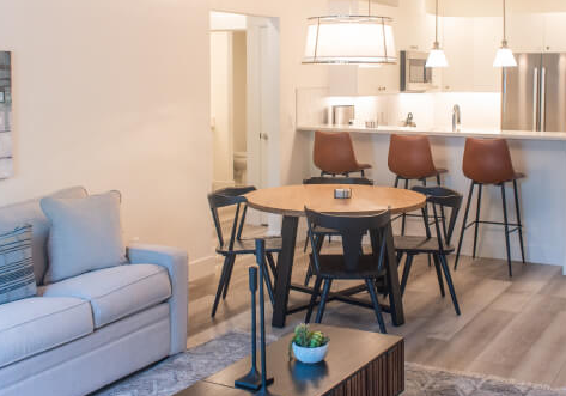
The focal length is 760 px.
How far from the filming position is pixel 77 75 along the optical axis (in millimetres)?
4766

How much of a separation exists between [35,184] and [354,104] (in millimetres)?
4253

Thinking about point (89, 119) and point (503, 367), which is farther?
point (89, 119)

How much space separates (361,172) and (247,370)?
4.02m

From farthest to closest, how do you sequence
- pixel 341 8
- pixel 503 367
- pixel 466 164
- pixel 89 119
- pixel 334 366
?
1. pixel 341 8
2. pixel 466 164
3. pixel 89 119
4. pixel 503 367
5. pixel 334 366

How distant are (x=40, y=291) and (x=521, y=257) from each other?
406 centimetres

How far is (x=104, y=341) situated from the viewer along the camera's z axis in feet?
12.8

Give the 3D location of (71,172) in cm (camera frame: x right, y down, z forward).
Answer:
(-129, -16, 477)

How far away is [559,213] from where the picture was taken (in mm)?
6209

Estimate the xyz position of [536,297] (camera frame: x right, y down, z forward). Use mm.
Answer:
(1796, 700, 5369)

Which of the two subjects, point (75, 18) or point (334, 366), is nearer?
point (334, 366)

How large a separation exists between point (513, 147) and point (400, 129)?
1116 mm

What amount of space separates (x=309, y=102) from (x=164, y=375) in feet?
12.9

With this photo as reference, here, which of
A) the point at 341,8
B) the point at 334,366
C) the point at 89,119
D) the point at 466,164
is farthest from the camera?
the point at 341,8

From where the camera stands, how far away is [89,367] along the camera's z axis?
3805 millimetres

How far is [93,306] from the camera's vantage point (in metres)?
3.81

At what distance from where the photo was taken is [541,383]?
12.6 ft

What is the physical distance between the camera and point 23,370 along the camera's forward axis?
137 inches

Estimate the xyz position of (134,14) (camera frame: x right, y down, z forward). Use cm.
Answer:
(-100, -124, 514)

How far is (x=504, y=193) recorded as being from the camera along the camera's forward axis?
621cm

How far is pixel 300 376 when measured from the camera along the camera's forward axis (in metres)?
2.98

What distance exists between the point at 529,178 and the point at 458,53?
3.80 meters

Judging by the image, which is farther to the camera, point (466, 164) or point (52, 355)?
point (466, 164)
